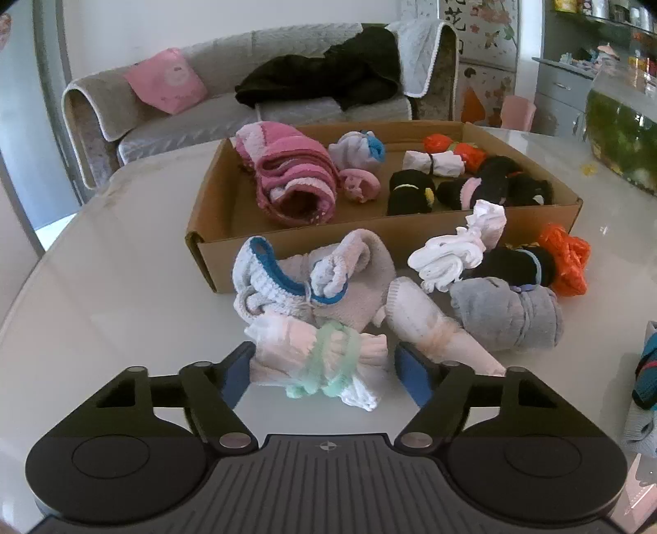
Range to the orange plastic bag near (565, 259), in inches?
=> 6.9 inches
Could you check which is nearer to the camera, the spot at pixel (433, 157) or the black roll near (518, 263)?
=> the black roll near (518, 263)
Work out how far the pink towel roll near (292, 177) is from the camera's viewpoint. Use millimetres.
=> 223 millimetres
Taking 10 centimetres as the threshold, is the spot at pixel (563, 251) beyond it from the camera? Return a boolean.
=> true
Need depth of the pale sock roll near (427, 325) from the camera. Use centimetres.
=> 14.9 centimetres
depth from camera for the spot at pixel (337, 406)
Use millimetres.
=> 147 millimetres
